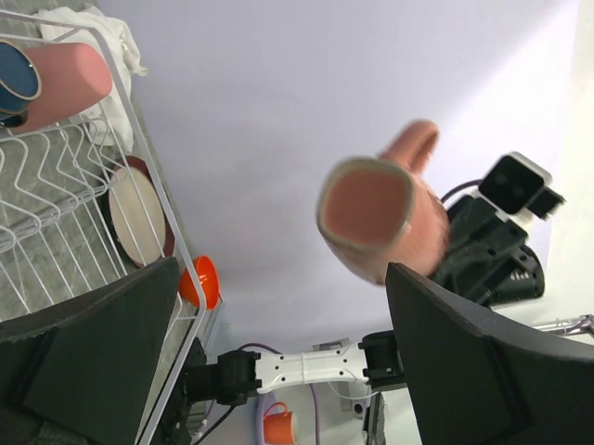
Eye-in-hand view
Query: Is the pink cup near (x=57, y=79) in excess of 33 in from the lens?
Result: No.
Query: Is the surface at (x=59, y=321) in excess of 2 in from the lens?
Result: Yes.
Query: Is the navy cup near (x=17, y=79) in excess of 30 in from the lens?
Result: No.
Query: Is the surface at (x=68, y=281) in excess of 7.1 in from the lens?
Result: Yes.
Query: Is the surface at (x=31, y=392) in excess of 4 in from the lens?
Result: No.
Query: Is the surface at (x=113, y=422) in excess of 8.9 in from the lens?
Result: No.
